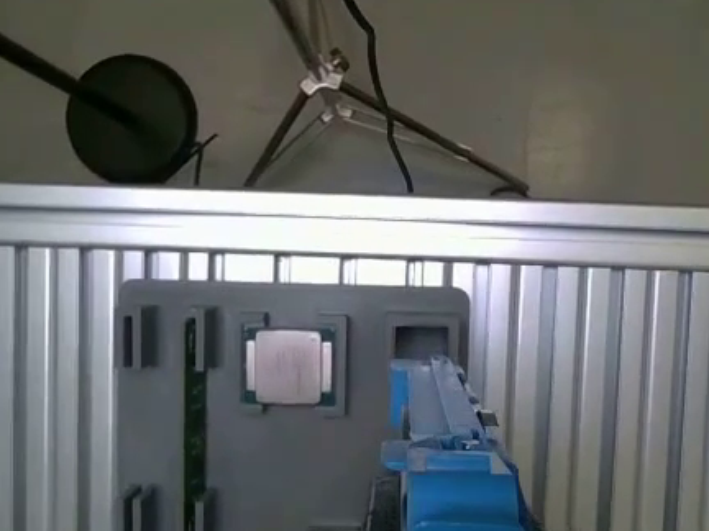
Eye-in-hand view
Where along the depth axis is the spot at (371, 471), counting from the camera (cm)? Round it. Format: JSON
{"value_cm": 37}
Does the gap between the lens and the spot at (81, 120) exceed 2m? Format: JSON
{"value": false}
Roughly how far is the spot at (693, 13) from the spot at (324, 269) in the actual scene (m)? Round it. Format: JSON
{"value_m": 1.08}
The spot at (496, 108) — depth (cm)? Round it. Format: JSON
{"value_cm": 116}
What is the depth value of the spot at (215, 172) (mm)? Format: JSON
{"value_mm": 1165}
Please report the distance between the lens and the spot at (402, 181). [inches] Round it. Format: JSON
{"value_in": 45}
